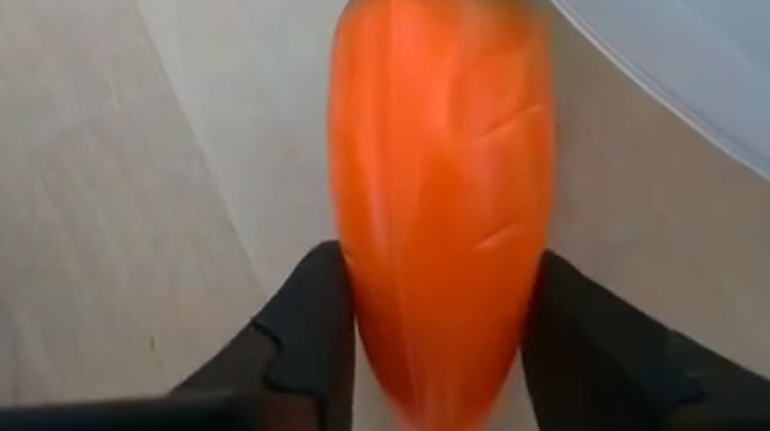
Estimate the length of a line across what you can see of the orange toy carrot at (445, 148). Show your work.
Physical span ≈ 3.2 cm
Endpoints: (331, 148), (552, 148)
Span in the image = 552 - 331 = 221 px
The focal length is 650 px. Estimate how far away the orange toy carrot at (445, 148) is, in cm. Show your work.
Distance from the camera = focal length * physical span / span in the image = 650 * 3.2 / 221 = 9.4 cm
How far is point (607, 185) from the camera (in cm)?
11.6
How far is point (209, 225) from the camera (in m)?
0.131
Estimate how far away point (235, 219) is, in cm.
13.0
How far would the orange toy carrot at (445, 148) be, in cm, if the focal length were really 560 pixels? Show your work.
Distance from the camera = focal length * physical span / span in the image = 560 * 3.2 / 221 = 8.1 cm
